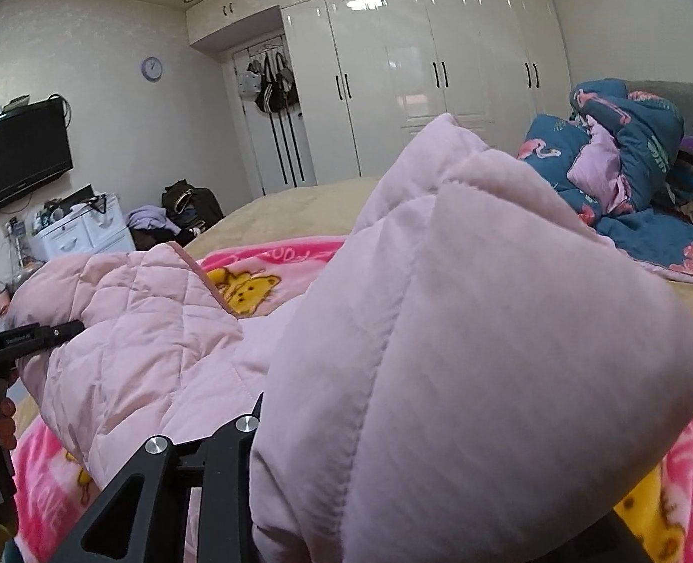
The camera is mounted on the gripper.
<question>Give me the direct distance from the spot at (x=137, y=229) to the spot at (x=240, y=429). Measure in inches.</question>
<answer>75.4 inches.</answer>
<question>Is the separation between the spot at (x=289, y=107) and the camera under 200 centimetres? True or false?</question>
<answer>False.</answer>
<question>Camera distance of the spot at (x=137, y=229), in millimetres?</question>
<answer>1509 millimetres.</answer>
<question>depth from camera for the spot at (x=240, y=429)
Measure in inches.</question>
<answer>2.9 inches.</answer>
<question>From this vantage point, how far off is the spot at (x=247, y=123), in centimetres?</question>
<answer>301.5 centimetres.</answer>
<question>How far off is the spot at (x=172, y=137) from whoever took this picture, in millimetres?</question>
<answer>2127 millimetres.</answer>
